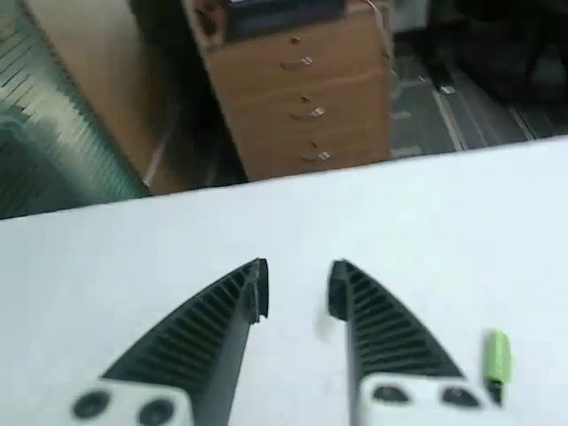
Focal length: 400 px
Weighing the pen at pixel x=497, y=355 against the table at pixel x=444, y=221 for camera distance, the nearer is the pen.
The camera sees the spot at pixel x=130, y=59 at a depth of 122.2 centimeters.
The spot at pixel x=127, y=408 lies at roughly 6.9 centimeters from the camera.
